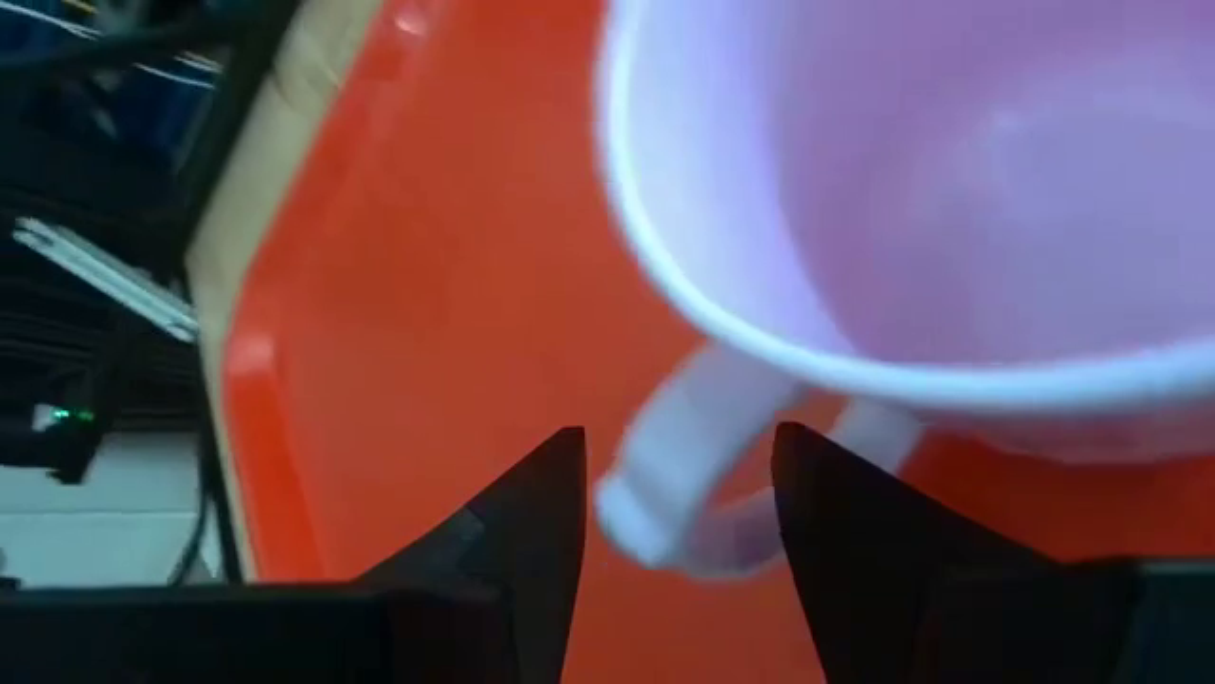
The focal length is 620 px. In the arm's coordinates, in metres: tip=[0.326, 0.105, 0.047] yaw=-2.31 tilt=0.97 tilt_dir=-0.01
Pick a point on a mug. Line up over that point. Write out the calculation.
Mug: at (912, 190)
Where the gripper would land: (819, 466)
Error right in the image ≈ 0.029 m
Error up in the image ≈ 0.060 m
Image right, in the arm's axes = (cos(yaw), sin(yaw)) = (cos(-2.31), sin(-2.31)) = (-0.674, -0.739)
Image up, in the arm's axes = (-sin(yaw), cos(yaw)) = (0.739, -0.674)
Move = error right × image right + error up × image up = 0.029 × (-0.674, -0.739) + 0.060 × (0.739, -0.674) = (0.025, -0.062) m
Goal = tip + move = (0.326, 0.105) + (0.025, -0.062) = (0.351, 0.043) m
Distance to move = √(0.025² + (-0.062)²) = 0.067 m
Lined up before moving (within 0.02 m)? 0.067 ≥ 0.02, so no
